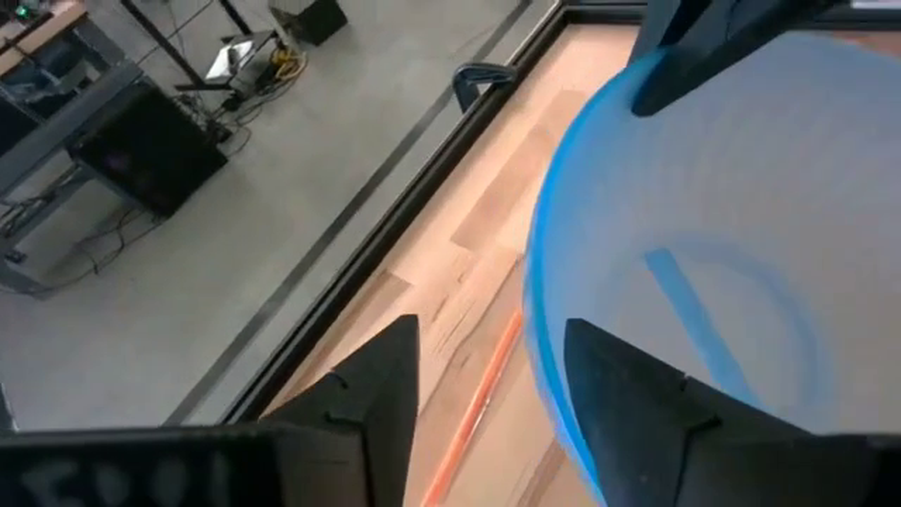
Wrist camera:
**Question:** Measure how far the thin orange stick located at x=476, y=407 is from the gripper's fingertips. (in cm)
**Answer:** ~24.3 cm

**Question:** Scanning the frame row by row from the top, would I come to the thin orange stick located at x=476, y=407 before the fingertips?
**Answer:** no

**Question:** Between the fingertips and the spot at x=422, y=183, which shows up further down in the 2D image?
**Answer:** the fingertips

